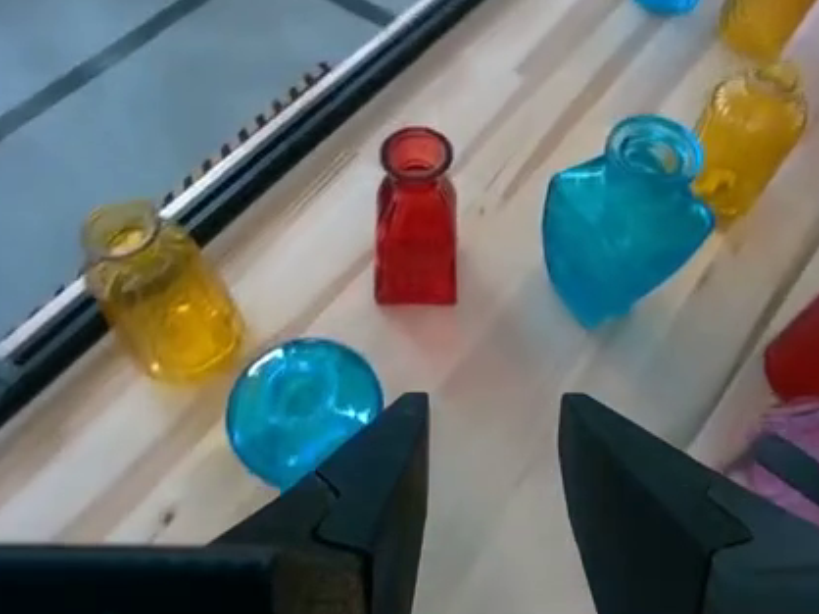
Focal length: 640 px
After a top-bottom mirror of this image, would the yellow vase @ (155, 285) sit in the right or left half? left
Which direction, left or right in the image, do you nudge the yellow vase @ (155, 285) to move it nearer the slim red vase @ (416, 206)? right
